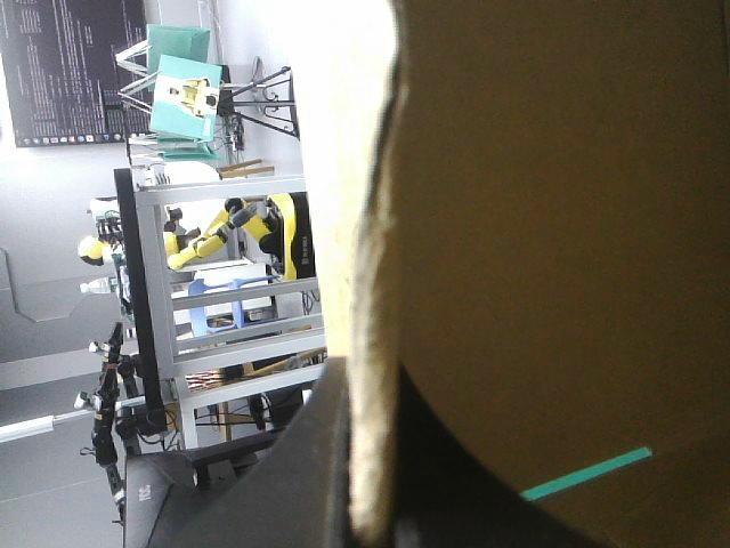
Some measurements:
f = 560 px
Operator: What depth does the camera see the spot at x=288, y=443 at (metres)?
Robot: 0.082 m.
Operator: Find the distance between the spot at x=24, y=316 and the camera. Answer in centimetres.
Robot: 478.4 cm.
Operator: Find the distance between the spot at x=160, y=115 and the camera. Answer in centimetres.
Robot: 339.3 cm.
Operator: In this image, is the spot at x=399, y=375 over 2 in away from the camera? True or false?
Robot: True.
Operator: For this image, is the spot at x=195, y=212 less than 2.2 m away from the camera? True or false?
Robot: False.
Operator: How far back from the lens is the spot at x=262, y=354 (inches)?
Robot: 94.8 in.
